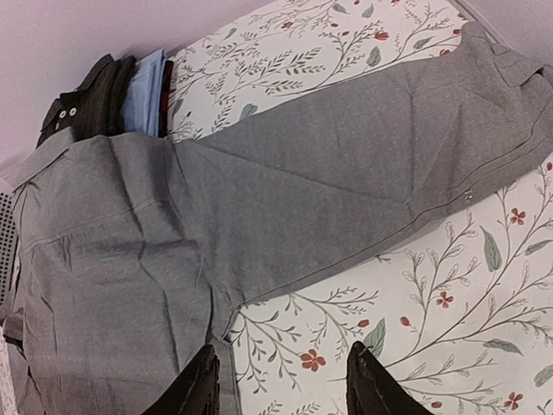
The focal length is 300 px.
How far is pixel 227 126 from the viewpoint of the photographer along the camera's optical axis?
1.022 ft

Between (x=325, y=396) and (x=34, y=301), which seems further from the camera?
(x=34, y=301)

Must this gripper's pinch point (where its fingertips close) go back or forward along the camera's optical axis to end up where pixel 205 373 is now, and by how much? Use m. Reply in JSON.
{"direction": "back", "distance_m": 0.017}

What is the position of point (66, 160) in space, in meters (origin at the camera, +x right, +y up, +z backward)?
(-0.237, 0.051, -0.268)

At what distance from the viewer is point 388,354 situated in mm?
184

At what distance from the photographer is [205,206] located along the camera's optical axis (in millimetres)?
288

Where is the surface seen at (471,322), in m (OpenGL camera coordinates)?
(0.138, -0.083, -0.168)

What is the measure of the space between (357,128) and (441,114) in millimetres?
78

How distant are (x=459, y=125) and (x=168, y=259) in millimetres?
290

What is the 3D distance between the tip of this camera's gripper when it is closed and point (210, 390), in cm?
2.7

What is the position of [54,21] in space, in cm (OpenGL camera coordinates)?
(-34.2, 28.2, -29.5)

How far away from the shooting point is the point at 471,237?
0.609 feet

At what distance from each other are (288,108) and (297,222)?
0.120 meters

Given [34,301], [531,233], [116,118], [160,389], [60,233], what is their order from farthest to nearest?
[34,301]
[116,118]
[60,233]
[160,389]
[531,233]

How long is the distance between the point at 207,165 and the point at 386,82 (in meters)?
0.200

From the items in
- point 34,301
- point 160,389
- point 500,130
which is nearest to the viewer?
point 500,130

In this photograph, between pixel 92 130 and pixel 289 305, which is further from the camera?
pixel 92 130

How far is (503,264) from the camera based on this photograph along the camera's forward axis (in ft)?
0.556

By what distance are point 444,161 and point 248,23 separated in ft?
1.067

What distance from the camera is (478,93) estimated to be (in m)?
0.212

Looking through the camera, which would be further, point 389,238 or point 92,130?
point 92,130

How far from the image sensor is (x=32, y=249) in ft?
1.009

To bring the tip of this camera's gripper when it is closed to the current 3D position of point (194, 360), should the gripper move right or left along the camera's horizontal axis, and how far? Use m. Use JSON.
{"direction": "left", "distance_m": 0.027}

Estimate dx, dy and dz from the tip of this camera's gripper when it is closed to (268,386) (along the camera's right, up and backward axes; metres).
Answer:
(-0.009, -0.095, -0.116)

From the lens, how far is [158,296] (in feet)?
0.909

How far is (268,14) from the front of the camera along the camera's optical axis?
0.356m

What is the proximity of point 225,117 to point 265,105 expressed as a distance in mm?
49
